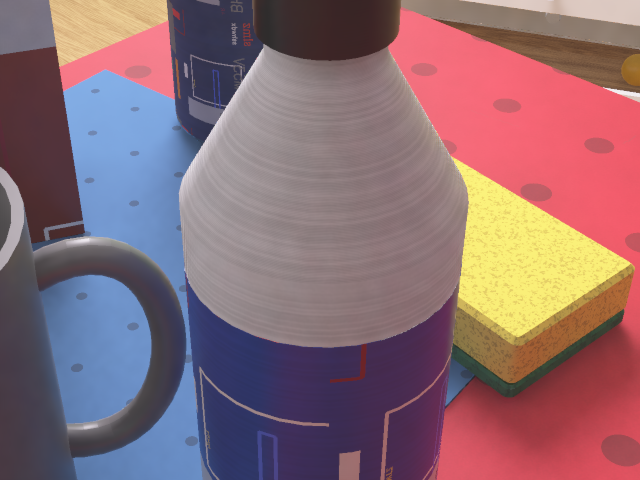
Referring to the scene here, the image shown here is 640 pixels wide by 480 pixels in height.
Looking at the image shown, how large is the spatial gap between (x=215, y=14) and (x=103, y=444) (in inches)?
7.83

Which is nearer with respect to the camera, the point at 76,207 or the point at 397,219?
the point at 397,219

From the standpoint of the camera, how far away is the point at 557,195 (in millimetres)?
465

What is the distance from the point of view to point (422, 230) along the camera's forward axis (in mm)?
227

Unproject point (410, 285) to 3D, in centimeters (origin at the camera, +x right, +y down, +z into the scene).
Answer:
(1.9, 1.0, 22.9)

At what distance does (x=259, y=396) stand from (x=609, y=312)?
7.20 inches

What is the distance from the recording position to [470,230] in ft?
1.305

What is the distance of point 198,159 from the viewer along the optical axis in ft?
0.793

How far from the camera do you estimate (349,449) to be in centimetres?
25.3

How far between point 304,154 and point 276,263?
0.023 metres

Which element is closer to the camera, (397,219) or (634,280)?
(397,219)

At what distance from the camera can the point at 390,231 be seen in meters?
0.223

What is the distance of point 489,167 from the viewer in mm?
482

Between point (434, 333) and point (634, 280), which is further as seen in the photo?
point (634, 280)

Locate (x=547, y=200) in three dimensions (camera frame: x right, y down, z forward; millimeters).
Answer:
(97, -17, 462)

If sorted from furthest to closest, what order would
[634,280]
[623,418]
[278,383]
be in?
1. [634,280]
2. [623,418]
3. [278,383]

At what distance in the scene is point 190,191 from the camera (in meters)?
0.239

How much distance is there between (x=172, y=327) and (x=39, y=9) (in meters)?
0.143

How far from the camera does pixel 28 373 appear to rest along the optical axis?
0.265m

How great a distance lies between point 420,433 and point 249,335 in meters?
0.056

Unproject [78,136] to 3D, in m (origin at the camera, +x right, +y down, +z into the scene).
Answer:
(-0.111, -0.047, 0.496)

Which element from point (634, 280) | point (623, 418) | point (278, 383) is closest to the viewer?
point (278, 383)
